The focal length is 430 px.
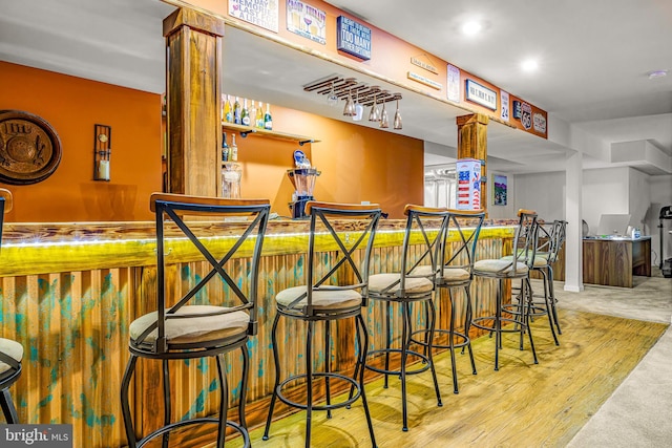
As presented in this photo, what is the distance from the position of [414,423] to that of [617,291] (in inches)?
239

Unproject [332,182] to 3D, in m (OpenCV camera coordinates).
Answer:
(-0.05, -0.55, 5.61)

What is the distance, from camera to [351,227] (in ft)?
8.65

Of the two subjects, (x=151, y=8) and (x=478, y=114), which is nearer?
(x=151, y=8)

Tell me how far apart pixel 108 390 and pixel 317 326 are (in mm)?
1178

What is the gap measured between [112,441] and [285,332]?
3.14 ft

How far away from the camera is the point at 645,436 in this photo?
221cm

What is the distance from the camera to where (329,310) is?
192cm

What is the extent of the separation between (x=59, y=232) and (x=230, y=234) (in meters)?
0.70

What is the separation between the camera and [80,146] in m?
3.87

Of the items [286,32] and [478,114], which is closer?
[286,32]

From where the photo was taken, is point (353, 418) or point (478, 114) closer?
point (353, 418)

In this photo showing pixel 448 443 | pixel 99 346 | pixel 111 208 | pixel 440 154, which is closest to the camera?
pixel 99 346

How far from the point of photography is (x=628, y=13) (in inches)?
125

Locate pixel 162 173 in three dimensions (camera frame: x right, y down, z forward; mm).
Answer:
(-1754, -509, 4359)

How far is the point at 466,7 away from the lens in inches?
121

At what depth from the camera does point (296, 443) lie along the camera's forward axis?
2.11m

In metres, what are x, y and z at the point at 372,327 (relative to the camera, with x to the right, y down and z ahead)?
(0.25, 0.72, 2.98)

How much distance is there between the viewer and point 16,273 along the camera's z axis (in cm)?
156

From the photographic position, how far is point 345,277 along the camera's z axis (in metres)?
2.74

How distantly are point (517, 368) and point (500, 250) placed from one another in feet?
5.01

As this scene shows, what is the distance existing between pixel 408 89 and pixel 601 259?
570 centimetres

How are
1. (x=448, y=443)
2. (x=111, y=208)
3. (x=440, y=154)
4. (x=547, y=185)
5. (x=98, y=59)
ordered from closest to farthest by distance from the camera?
(x=448, y=443), (x=98, y=59), (x=111, y=208), (x=440, y=154), (x=547, y=185)
